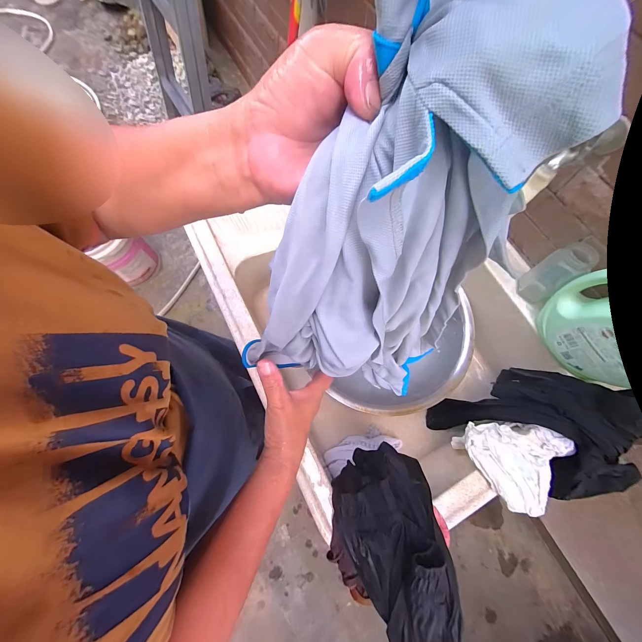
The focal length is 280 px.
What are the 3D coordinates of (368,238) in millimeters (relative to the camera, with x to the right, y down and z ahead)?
(24, -43, 145)

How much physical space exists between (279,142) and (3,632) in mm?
264

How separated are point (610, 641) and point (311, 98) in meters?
1.54

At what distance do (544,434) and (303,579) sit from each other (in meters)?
0.93

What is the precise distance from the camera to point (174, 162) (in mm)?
196

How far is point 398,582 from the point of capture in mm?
328

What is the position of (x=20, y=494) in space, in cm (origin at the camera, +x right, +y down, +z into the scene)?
(-13.7, 7.9, 12.9)

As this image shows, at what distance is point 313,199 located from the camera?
15.9 cm

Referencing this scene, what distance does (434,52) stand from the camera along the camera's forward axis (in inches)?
4.36

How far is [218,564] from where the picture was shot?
0.25 m

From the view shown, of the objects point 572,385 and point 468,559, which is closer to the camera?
point 572,385

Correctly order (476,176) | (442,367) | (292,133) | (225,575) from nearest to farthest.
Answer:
(476,176)
(292,133)
(225,575)
(442,367)

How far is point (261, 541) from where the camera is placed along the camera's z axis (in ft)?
0.89

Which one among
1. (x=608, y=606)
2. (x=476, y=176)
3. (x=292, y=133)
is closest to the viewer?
(x=476, y=176)

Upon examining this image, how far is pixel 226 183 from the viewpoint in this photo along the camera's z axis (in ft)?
0.60

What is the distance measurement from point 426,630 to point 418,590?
0.155ft

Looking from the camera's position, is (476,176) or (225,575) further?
(225,575)

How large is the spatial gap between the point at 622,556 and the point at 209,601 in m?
1.28

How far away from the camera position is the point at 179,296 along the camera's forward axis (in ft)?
4.13

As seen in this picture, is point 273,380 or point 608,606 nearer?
point 273,380

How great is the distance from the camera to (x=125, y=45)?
1.77 metres

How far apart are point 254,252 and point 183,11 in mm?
1399

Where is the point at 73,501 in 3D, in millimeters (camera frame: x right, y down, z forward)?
(-127, 93, 144)
